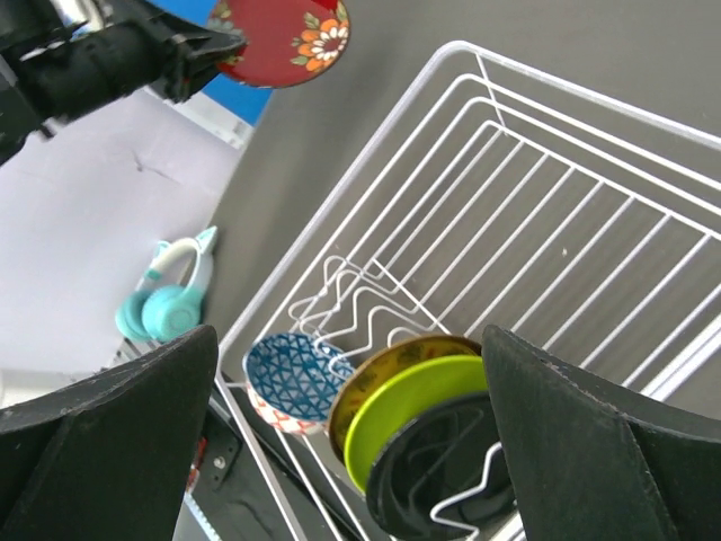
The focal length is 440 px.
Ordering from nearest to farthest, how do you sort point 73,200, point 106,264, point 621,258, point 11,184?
point 621,258, point 11,184, point 73,200, point 106,264

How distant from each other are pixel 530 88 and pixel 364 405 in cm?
38.0

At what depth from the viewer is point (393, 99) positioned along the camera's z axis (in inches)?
23.49

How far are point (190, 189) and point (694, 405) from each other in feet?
2.642

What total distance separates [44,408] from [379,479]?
0.261m

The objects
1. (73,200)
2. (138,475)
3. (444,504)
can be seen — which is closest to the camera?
(138,475)

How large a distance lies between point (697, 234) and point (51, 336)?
902 mm

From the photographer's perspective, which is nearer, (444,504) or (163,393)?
(163,393)

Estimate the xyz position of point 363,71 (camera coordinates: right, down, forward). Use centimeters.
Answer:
(0.4, -30.2, 65.6)

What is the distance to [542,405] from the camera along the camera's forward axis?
10.2 centimetres

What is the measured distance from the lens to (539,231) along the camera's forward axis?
0.419 meters

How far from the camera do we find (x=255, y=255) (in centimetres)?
66.8

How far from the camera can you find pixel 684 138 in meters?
0.369

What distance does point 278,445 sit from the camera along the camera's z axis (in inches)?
20.55

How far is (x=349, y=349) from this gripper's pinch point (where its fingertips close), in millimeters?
363

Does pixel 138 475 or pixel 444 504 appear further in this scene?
pixel 444 504

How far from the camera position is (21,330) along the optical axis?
0.715 meters

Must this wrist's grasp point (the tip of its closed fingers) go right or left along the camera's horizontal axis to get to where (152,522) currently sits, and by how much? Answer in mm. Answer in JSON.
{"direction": "left", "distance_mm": 44}

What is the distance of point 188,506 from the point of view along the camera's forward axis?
1.908 feet

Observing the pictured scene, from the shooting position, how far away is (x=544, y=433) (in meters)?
0.100

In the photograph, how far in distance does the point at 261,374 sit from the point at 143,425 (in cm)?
34.2

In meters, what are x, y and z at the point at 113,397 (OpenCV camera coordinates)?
(-0.048, 0.024, 0.086)

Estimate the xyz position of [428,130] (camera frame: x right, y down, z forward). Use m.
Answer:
(0.084, -0.177, 0.542)

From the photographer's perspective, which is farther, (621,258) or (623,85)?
(623,85)

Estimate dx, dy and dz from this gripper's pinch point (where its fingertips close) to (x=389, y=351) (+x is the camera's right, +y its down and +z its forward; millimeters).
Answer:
(25, 37, 178)

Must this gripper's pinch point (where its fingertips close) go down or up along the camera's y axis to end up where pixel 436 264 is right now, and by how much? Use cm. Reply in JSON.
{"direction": "up", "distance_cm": 3.1}

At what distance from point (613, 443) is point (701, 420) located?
0.054 feet
